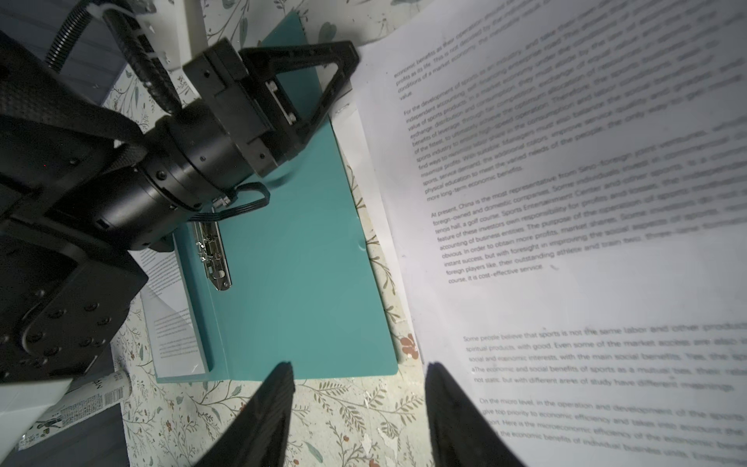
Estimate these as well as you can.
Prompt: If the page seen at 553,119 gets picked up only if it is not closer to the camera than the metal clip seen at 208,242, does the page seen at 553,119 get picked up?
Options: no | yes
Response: no

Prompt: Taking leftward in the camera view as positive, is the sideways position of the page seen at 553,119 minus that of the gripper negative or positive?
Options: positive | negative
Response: negative

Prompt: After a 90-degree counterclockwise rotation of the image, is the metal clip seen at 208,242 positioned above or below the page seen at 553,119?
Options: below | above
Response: below

